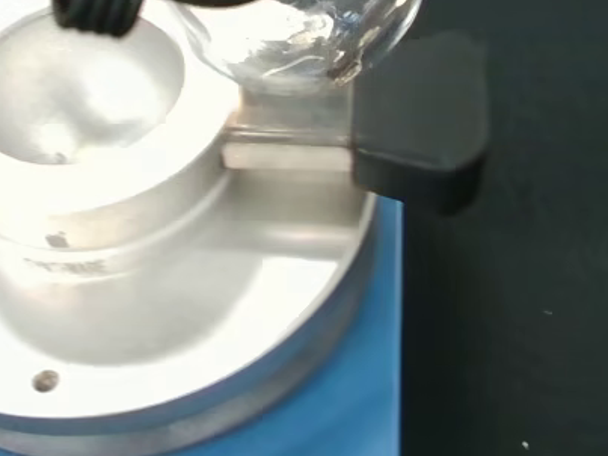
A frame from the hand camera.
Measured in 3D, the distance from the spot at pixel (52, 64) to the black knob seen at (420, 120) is 95 mm.
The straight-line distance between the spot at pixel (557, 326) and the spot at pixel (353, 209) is 114 mm.
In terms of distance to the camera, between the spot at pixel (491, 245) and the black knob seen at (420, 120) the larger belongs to the spot at pixel (491, 245).
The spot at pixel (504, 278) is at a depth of 320 mm.
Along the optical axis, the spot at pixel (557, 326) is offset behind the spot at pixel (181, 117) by 100 mm.
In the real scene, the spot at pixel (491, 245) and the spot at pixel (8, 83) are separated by 177 mm, point to point.
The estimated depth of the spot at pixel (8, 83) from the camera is 228 mm.
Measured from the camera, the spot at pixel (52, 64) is 232 mm away.
